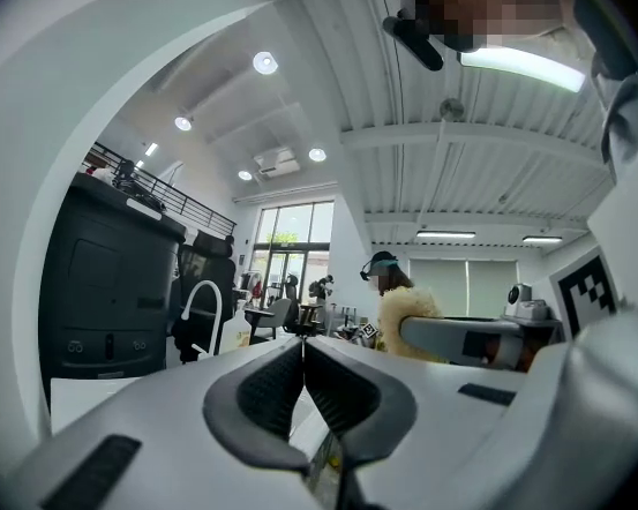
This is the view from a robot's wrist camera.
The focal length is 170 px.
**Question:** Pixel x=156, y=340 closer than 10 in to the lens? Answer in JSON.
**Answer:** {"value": false}

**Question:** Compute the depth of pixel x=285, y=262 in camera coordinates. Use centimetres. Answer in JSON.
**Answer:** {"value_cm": 630.0}

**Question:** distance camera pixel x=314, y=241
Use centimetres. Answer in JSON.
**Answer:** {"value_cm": 617.6}

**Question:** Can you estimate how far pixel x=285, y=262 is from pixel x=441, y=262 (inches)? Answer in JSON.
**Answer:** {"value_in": 200.4}

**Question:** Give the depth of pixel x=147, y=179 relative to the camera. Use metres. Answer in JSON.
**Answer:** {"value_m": 3.795}

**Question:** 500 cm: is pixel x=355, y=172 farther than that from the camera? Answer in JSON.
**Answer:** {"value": false}

